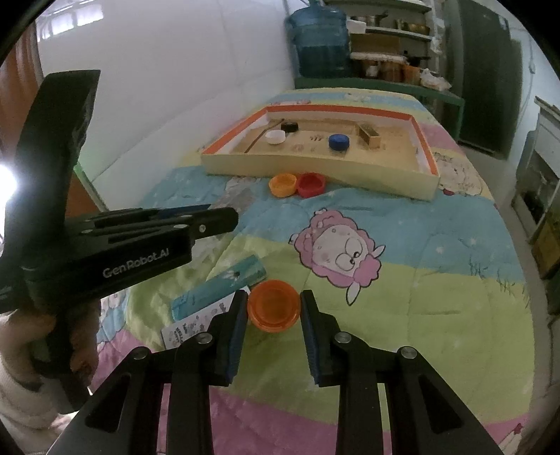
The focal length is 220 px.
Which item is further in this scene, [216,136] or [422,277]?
[216,136]

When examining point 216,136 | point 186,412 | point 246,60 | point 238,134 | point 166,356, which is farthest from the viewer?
point 246,60

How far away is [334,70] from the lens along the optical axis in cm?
78.5

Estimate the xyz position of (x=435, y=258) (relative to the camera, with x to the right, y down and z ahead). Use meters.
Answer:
(0.132, 0.024, 0.149)

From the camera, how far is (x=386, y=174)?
199 mm

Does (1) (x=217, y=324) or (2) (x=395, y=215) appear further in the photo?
(2) (x=395, y=215)

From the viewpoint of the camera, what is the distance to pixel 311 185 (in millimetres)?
231

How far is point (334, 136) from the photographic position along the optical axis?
28.6cm

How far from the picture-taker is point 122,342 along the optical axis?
0.134 metres

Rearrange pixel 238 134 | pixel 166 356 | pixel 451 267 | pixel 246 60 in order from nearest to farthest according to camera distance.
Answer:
pixel 166 356 < pixel 451 267 < pixel 238 134 < pixel 246 60

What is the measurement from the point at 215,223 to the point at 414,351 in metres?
0.132

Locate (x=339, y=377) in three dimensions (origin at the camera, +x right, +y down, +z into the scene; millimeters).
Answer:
(20, 49, 58)

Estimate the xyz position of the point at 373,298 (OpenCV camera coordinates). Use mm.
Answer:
(67, 49, 139)

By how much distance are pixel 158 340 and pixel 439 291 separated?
8.72 inches

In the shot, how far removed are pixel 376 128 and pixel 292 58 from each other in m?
0.761

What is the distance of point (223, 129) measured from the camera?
46.6cm

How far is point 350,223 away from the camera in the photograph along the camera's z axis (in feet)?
0.627

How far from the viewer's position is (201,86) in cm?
37.0

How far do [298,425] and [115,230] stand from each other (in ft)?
0.474

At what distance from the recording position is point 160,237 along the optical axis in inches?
3.26

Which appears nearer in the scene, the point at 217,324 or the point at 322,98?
the point at 217,324

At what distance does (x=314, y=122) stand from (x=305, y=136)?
87 mm

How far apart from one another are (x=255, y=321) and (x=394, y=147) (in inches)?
11.96
